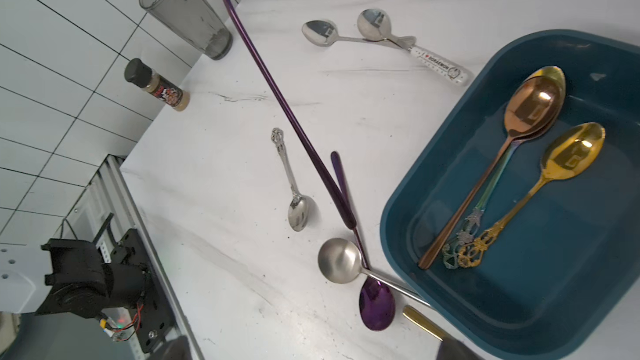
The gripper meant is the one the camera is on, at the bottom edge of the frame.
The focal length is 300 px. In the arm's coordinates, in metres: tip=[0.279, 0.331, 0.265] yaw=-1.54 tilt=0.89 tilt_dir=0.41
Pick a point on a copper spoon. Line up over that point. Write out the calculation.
Copper spoon: at (530, 108)
Where the gripper would land: (412, 319)
Error right in the picture ≈ 0.133 m
Error up in the picture ≈ 0.178 m
Picture right, in the arm's axes = (cos(yaw), sin(yaw)) = (cos(-1.54), sin(-1.54)) = (0.031, -1.000)
Picture up, in the arm's axes = (-sin(yaw), cos(yaw)) = (1.000, 0.031)
Move = error right × picture right + error up × picture up = 0.133 × (0.031, -1.000) + 0.178 × (1.000, 0.031) = (0.182, -0.127) m
New position = tip + move = (0.279, 0.331) + (0.182, -0.127) = (0.461, 0.204) m
Length of the move = √(0.182² + (-0.127)²) = 0.222 m
Lined up before moving (within 0.02 m)? 0.222 ≥ 0.02, so no
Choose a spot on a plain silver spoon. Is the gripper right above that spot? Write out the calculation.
Plain silver spoon: at (302, 203)
Where the gripper would land: (412, 319)
Error right in the picture ≈ -0.124 m
Error up in the picture ≈ 0.129 m
Picture right, in the arm's axes = (cos(yaw), sin(yaw)) = (cos(-1.54), sin(-1.54)) = (0.031, -1.000)
Picture up, in the arm's axes = (-sin(yaw), cos(yaw)) = (1.000, 0.031)
Move = error right × picture right + error up × picture up = -0.124 × (0.031, -1.000) + 0.129 × (1.000, 0.031) = (0.125, 0.128) m
New position = tip + move = (0.279, 0.331) + (0.125, 0.128) = (0.404, 0.459) m
Length of the move = √(0.125² + 0.128²) = 0.179 m
Lined up (within 0.02 m)? 0.179 ≥ 0.02, so no
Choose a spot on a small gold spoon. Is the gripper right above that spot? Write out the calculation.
Small gold spoon: at (571, 152)
Where the gripper would land: (412, 319)
Error right in the picture ≈ 0.155 m
Error up in the picture ≈ 0.133 m
Picture right, in the arm's axes = (cos(yaw), sin(yaw)) = (cos(-1.54), sin(-1.54)) = (0.031, -1.000)
Picture up, in the arm's axes = (-sin(yaw), cos(yaw)) = (1.000, 0.031)
Move = error right × picture right + error up × picture up = 0.155 × (0.031, -1.000) + 0.133 × (1.000, 0.031) = (0.138, -0.151) m
New position = tip + move = (0.279, 0.331) + (0.138, -0.151) = (0.417, 0.180) m
Length of the move = √(0.138² + (-0.151)²) = 0.205 m
Lined up (within 0.02 m)? 0.205 ≥ 0.02, so no
